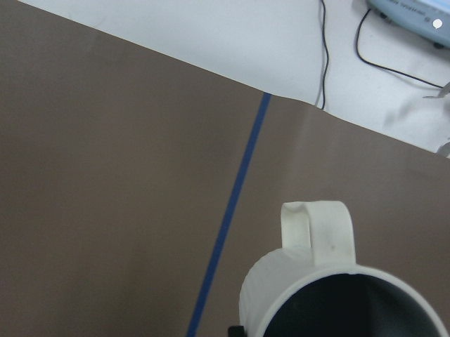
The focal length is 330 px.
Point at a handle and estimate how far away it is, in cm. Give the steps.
Location: (319, 226)
Edges: (316, 201), (319, 264)
Apparent size = √((319 − 316)² + (264 − 201)²) = 63 px
True size ≈ 2.9 cm
Depth = focal length × true size / apparent size = 330 × 2.9 / 63 = 15.2 cm
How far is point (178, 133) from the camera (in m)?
0.406
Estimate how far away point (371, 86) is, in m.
0.552
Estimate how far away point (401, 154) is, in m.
0.425
